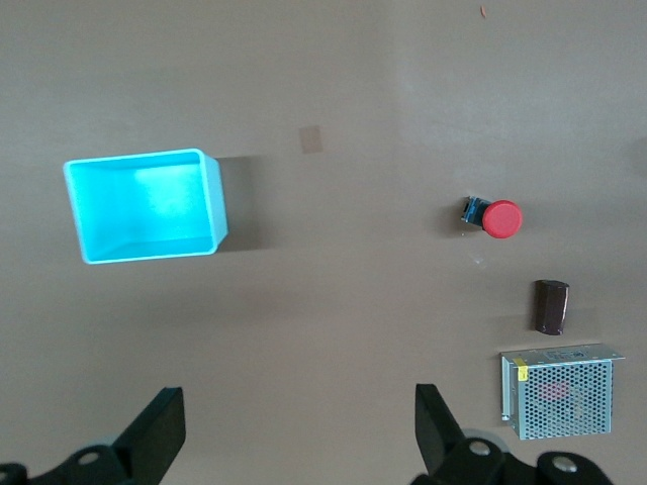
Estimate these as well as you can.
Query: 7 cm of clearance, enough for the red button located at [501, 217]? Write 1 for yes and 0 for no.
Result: 1
